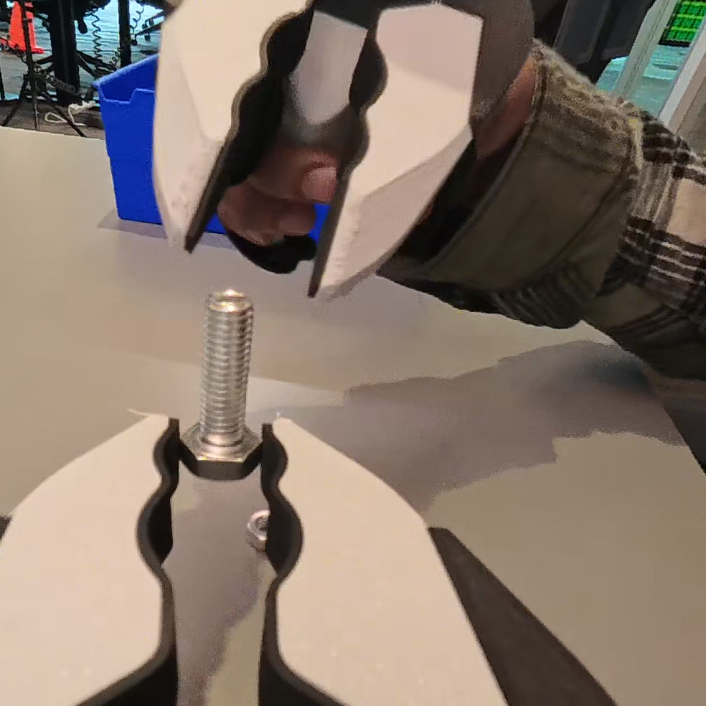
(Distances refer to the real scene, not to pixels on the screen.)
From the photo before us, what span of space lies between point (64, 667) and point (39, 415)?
0.825ft

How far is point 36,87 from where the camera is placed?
3.315 metres

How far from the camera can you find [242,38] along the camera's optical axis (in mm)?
147

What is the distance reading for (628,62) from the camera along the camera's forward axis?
201.40 inches

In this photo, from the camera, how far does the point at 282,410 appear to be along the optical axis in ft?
1.048

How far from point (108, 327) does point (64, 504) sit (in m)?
0.299

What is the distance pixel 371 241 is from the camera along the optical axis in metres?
0.136

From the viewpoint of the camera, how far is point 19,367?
30.4 centimetres

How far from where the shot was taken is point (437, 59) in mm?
166

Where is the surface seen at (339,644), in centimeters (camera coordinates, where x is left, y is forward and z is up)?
(0.2, 7.0, -3.7)

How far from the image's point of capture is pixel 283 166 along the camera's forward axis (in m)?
0.210

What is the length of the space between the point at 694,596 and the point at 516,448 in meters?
0.101

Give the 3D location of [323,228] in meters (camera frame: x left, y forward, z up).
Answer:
(0.008, 0.139, 0.026)

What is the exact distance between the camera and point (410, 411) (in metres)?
0.342

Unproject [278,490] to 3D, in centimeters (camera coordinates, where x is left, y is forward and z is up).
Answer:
(1.3, 9.9, -2.5)
